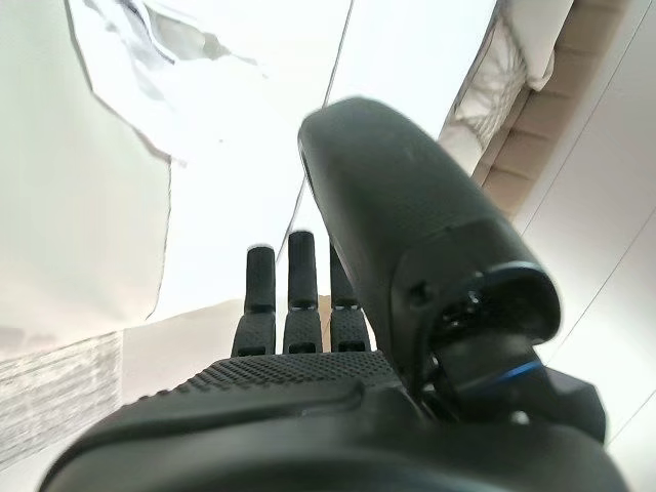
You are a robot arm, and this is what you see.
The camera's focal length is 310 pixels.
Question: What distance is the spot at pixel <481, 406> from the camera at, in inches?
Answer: 1.8 inches

